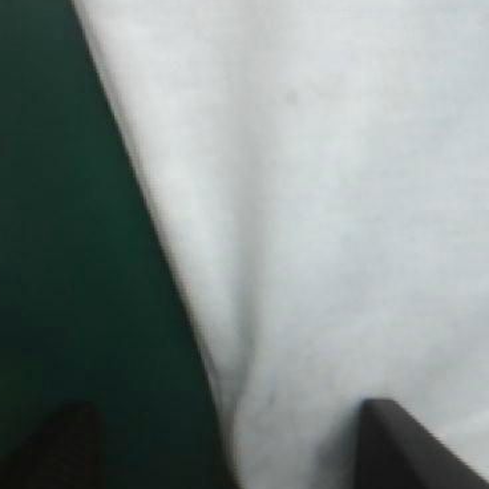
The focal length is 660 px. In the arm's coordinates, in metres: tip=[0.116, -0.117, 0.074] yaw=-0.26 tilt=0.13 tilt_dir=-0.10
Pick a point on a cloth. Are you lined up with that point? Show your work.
Cloth: pixel (400, 182)
Going straight down, the gripper lands at: (237, 445)
Error right in the image: about 0.029 m
Error up in the image: about 0.046 m
Image right, in the arm's axes = (cos(yaw), sin(yaw)) = (cos(-0.26), sin(-0.26)) = (0.966, -0.257)
Image up, in the arm's axes = (-sin(yaw), cos(yaw)) = (0.257, 0.966)
Move = error right * image right + error up * image up = 0.029 * (0.966, -0.257) + 0.046 * (0.257, 0.966) = (0.040, 0.037) m
Target = tip + move = (0.116, -0.117) + (0.040, 0.037) = (0.156, -0.080) m
Distance to move = sqrt(0.040^2 + 0.037^2) = 0.054 m
Lined up (within 0.02 m)? 0.054 >= 0.02, so no
